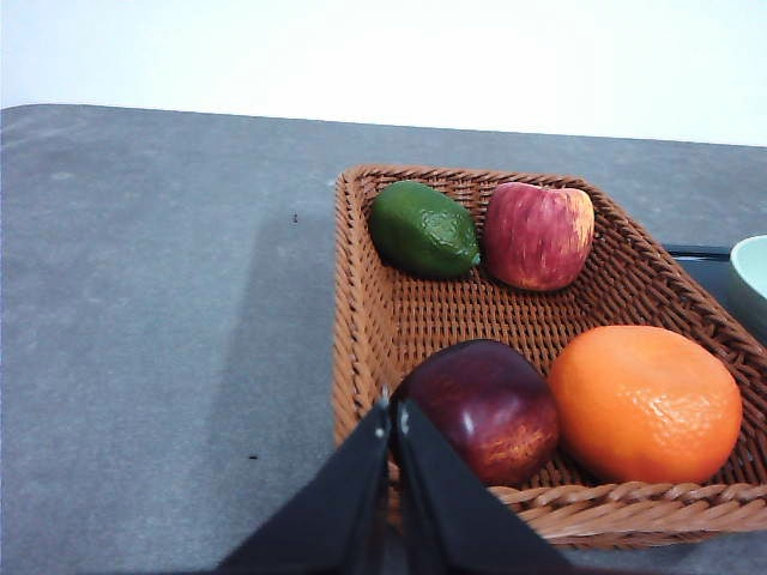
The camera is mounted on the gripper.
(1) The apple at pixel x=539, y=228: how wide?
A. 40 millimetres
B. 24 millimetres
C. 67 millimetres
Solution: C.
(2) how wide is the green fruit, more than 100 millimetres?
A. Yes
B. No
Solution: B.
(3) Looking at this picture, how long is the green fruit?
A. 120 millimetres
B. 56 millimetres
C. 176 millimetres
D. 82 millimetres
Solution: D.
